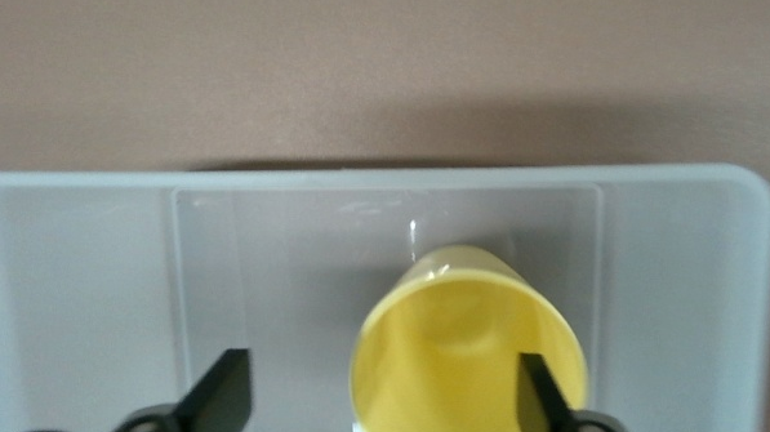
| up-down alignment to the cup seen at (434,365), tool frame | down: 0.023 m |
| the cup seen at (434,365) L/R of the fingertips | right |
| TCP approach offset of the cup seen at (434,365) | 0.067 m |
